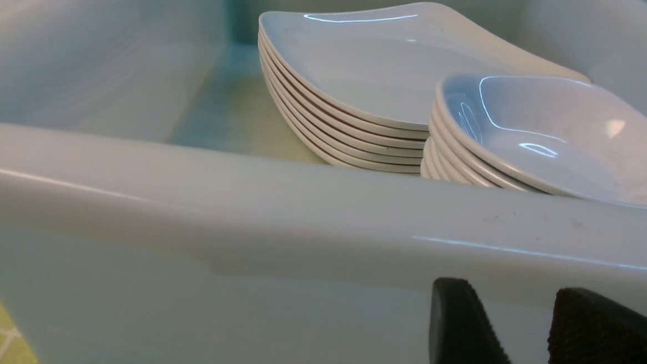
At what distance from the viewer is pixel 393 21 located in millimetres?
521

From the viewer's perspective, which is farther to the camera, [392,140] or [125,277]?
[392,140]

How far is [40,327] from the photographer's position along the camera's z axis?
204 millimetres

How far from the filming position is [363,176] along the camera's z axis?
13.8 centimetres

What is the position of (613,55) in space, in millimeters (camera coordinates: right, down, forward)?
(210, -92, 363)

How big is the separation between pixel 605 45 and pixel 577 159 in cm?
15.5

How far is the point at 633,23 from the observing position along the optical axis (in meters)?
0.344

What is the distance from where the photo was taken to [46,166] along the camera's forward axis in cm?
12.9

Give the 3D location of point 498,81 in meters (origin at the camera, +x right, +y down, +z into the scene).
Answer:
(0.101, -0.058, 0.290)

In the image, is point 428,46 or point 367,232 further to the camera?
point 428,46

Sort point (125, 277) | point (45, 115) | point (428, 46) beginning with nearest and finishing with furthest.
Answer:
point (125, 277)
point (45, 115)
point (428, 46)

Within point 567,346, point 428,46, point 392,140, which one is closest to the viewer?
point 567,346

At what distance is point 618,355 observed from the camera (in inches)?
3.63

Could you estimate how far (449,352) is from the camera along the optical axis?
3.26 inches

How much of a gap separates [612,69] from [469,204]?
0.978 ft

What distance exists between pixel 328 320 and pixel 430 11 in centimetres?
44.3

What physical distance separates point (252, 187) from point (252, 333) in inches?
2.81

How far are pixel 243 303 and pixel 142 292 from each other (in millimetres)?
36

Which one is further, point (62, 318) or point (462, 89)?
point (462, 89)

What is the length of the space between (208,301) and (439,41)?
41.1 centimetres

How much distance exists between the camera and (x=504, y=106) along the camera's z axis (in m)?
0.290

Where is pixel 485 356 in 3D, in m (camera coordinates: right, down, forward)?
(0.026, 0.028, 0.082)

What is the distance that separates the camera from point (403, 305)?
0.149 meters
